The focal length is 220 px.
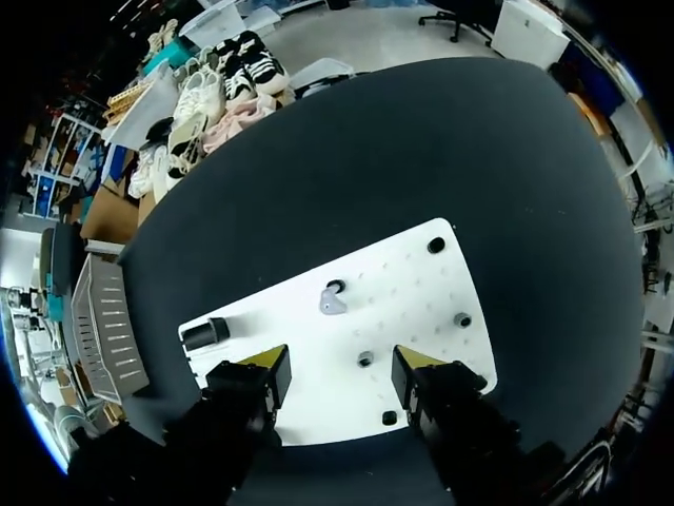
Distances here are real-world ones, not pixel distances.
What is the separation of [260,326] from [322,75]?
149.8cm

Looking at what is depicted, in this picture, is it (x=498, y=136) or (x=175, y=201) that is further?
(x=175, y=201)

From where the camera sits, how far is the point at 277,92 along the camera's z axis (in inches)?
18.68

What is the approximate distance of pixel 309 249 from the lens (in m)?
0.184

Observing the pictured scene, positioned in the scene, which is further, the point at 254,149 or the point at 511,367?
the point at 254,149

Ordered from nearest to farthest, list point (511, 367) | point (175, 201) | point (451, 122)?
1. point (511, 367)
2. point (451, 122)
3. point (175, 201)

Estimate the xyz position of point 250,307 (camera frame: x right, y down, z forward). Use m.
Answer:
(-0.081, 0.038, 0.183)

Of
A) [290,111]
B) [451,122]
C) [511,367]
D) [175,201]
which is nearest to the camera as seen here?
[511,367]

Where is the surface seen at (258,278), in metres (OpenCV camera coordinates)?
(-0.075, 0.013, 0.192)

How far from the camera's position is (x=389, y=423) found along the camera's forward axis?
0.475 ft

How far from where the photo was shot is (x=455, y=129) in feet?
0.545

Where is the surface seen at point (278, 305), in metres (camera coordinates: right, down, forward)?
(-0.053, 0.034, 0.178)

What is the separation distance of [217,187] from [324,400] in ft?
0.797

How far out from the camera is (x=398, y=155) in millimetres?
175

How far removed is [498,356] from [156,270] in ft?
1.332

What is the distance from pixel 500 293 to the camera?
0.151m

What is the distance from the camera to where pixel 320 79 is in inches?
33.61

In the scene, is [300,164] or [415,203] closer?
[415,203]

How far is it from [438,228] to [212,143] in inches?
23.72

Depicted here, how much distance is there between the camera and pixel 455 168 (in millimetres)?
165

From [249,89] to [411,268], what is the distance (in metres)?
0.694

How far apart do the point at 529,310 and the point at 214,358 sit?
310 millimetres

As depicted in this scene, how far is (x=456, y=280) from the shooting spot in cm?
15.3
